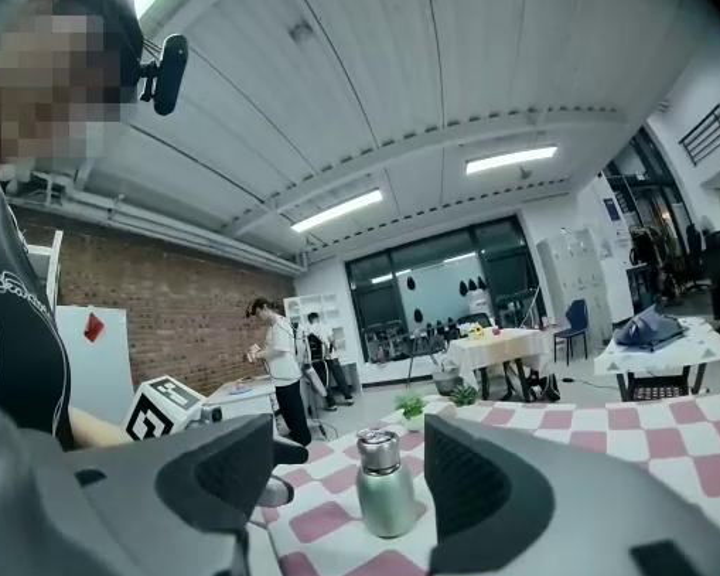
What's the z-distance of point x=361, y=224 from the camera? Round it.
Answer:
The depth is 375 cm.
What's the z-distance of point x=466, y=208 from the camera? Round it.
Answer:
The depth is 359 cm.
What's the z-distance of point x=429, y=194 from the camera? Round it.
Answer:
The depth is 323 cm.
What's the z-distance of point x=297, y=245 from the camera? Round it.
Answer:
The depth is 396 cm.
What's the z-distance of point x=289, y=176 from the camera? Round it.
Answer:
The depth is 222 cm.
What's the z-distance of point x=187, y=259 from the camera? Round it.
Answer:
The depth is 220 cm.
